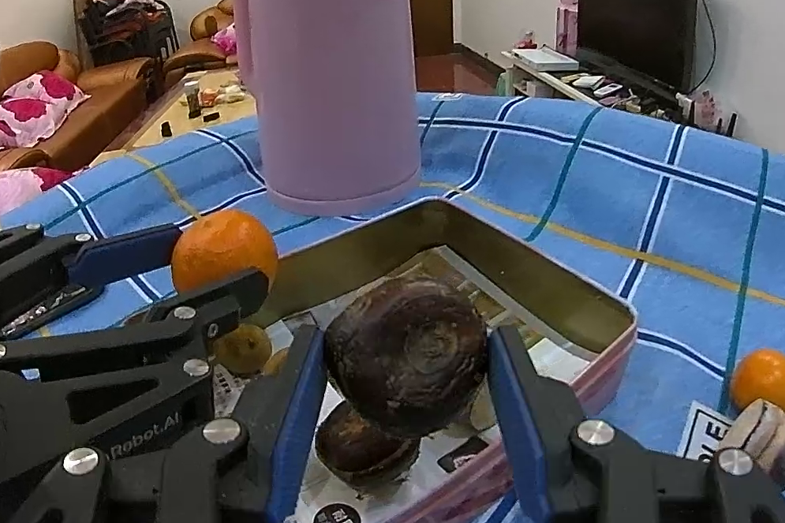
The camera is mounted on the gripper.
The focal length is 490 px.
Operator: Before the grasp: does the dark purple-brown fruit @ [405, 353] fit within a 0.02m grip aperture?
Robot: No.
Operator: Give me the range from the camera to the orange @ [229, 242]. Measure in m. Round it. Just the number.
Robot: 0.18
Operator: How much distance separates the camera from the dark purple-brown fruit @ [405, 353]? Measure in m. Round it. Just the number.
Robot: 0.11
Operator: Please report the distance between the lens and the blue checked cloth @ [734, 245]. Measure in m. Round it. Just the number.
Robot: 0.28
